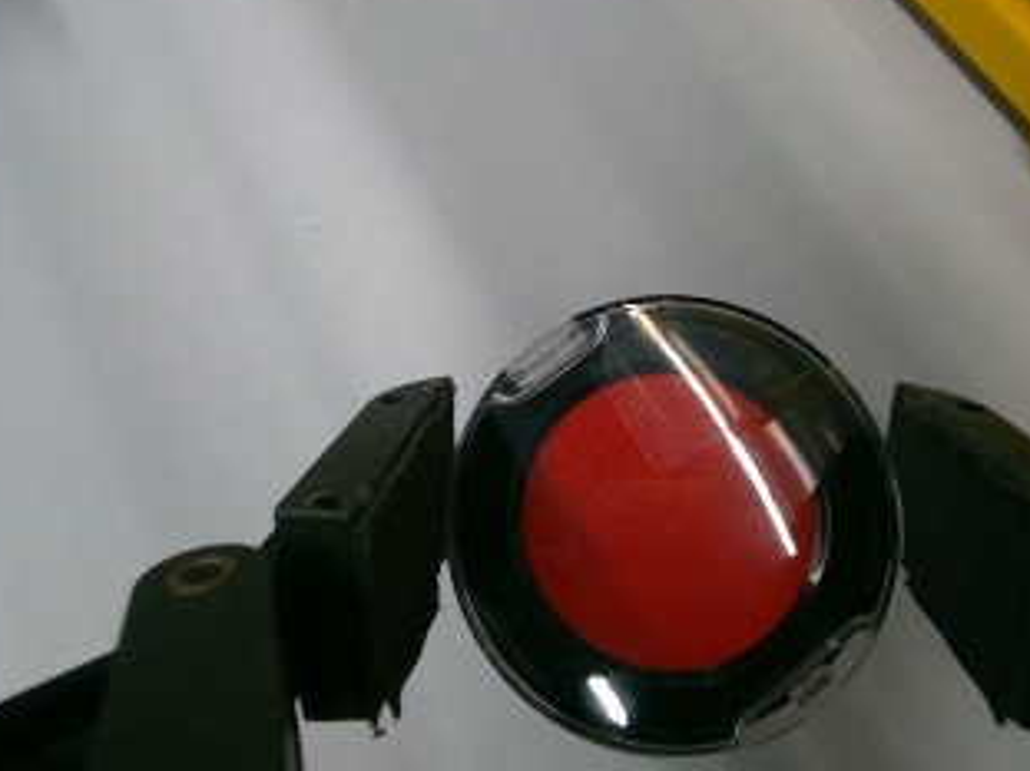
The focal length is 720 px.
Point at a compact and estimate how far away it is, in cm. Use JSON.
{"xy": [673, 517], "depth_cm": 8.1}
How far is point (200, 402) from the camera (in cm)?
16.5
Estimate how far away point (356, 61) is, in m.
0.19
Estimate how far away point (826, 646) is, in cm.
7.8
